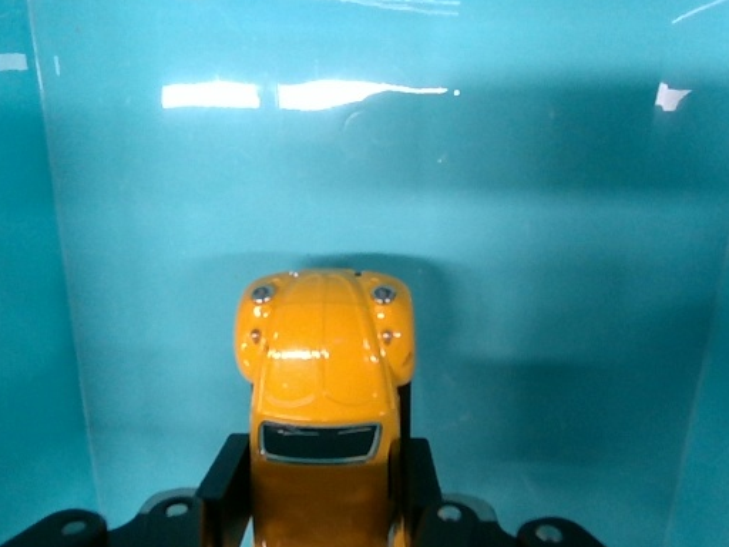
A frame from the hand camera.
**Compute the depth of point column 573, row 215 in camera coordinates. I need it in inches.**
6.6 in.

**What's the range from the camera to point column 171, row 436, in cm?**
21.4 cm.

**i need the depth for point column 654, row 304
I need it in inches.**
6.7 in.

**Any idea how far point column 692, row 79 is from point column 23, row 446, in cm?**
23.8 cm.

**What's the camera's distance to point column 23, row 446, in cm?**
18.6 cm.

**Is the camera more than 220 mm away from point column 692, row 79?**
No.

